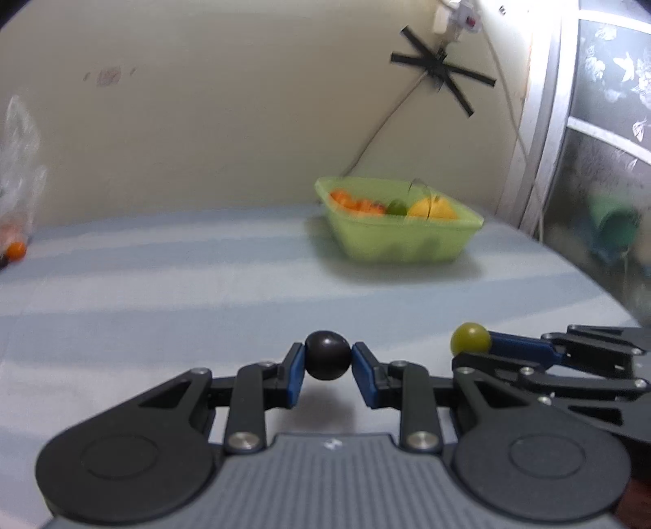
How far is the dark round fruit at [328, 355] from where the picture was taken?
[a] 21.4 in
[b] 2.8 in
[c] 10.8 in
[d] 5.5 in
d

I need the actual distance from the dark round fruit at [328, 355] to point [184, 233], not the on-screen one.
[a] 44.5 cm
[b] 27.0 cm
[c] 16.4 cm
b

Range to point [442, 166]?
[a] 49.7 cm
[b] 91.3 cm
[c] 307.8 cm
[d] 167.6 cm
a

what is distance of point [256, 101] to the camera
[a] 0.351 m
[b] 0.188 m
a

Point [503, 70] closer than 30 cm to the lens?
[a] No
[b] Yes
a

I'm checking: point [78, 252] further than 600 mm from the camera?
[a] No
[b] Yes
a

